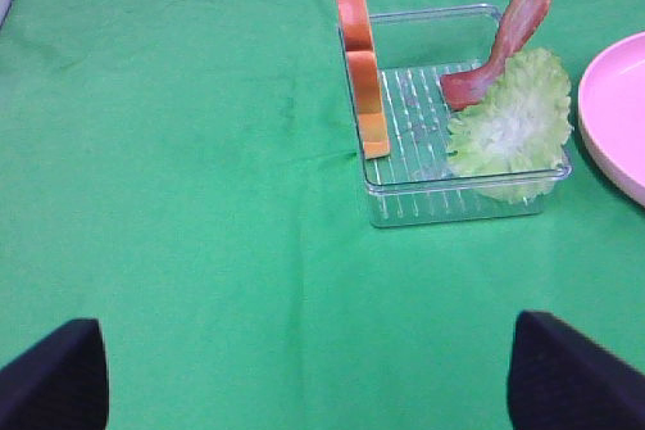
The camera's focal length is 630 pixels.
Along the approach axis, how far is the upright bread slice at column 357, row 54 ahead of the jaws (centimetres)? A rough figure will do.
32
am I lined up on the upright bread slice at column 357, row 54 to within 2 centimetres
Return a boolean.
false
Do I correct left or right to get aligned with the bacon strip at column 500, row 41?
right
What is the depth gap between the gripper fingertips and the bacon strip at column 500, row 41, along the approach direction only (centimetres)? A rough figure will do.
40
